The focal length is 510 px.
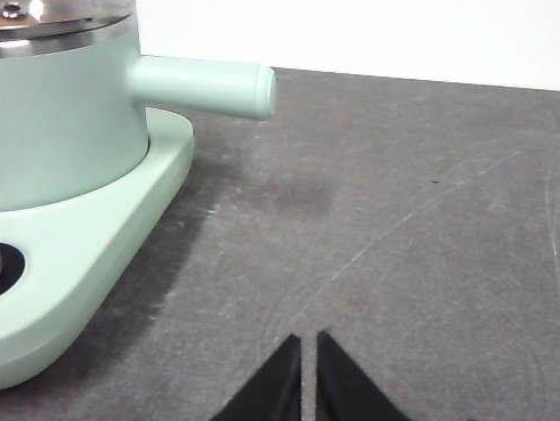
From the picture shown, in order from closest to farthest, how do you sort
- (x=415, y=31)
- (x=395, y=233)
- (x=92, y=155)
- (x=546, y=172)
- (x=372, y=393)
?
(x=372, y=393) → (x=92, y=155) → (x=395, y=233) → (x=546, y=172) → (x=415, y=31)

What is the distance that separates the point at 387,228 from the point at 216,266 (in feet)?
0.435

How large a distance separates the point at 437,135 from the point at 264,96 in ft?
0.989

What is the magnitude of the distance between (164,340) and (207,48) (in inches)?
21.28

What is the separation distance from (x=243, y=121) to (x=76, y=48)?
0.954 ft

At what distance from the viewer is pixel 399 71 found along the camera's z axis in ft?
2.293

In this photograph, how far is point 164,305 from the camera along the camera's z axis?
30.6 cm

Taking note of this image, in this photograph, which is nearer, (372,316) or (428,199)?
(372,316)

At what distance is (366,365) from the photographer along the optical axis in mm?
269

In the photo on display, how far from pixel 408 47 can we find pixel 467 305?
0.463 metres

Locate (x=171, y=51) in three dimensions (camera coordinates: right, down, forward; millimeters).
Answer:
(-152, -223, 744)

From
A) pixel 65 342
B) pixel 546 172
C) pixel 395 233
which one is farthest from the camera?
pixel 546 172

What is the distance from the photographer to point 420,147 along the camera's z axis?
51.1cm

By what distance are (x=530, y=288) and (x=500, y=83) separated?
0.438 metres

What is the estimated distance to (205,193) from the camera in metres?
0.420

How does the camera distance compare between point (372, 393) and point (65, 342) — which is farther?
point (65, 342)

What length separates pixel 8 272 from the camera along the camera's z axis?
23.9cm

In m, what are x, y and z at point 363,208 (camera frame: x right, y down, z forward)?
(0.067, -0.002, 0.408)

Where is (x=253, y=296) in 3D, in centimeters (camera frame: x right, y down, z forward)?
(-1.6, 5.3, 31.5)

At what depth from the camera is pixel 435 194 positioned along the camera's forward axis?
42.8 cm

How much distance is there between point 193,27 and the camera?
2.370 feet

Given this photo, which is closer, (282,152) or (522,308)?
(522,308)

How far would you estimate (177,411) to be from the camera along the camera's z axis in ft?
0.800
